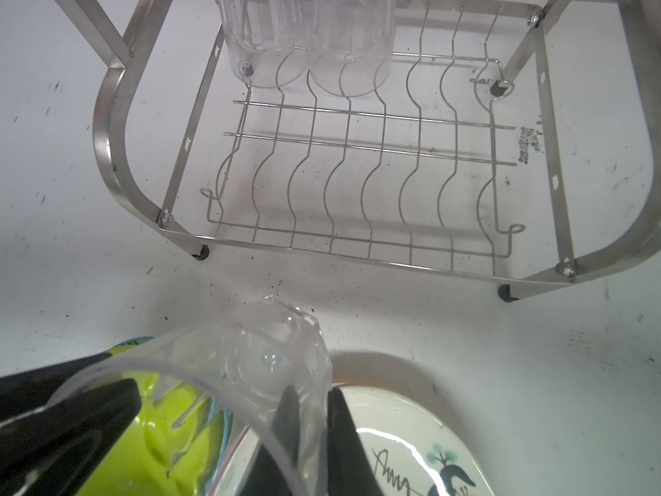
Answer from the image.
Operator: If you stretched a string from the spot at pixel (605, 378) straight to the spot at pixel (58, 318), how long would it be?
a: 241 centimetres
b: 52 centimetres
c: 112 centimetres
d: 518 centimetres
Robot: b
Operator: If you stretched a string from the spot at pixel (576, 400) straight to the spot at pixel (356, 327), how long would it be?
a: 31 centimetres
b: 20 centimetres
Robot: b
Operator: If you stretched a string from the spot at pixel (48, 187) straight to the spot at pixel (327, 305), how long would it be?
a: 71 centimetres
b: 35 centimetres
Robot: b
Operator: Determine whether the spot at pixel (605, 378) is located at a distance greater than 10 centimetres from the camera.
a: Yes
b: No
Robot: a
Operator: Tell me the distance from the camera to the spot at pixel (356, 327).
a: 62 centimetres
b: 41 centimetres
c: 27 centimetres
d: 95 centimetres
Robot: c
